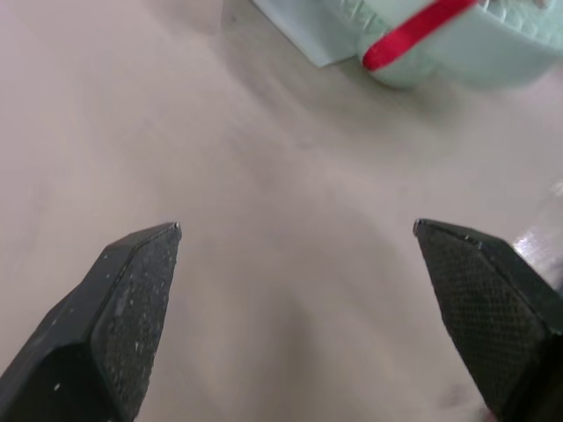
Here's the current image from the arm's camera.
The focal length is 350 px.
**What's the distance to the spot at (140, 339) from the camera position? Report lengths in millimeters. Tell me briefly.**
About 69 mm from the camera.

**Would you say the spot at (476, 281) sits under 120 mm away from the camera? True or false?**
true

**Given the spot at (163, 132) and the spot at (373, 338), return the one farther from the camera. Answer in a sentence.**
My answer is the spot at (163, 132).

